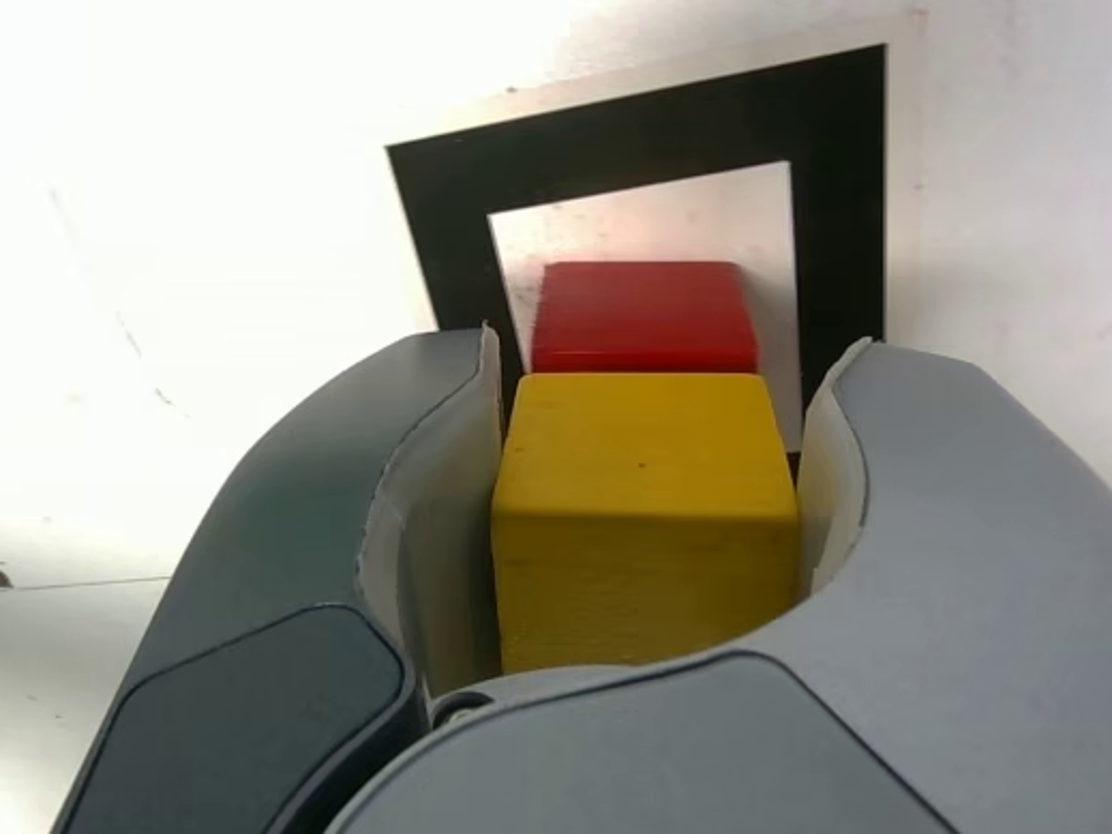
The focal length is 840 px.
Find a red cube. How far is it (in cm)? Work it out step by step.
Pixel: (641, 318)
Edge pixels: (536, 317), (750, 317)
Apparent span = 750 - 536 = 214 px
Actual span ~ 3.9 cm
Distance from the camera = focal length * actual span / apparent span = 840 * 3.9 / 214 = 15.3 cm
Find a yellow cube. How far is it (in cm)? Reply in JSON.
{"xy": [641, 517], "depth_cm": 10.7}
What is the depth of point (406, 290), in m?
0.19
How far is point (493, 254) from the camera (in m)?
0.18
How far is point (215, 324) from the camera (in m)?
0.20
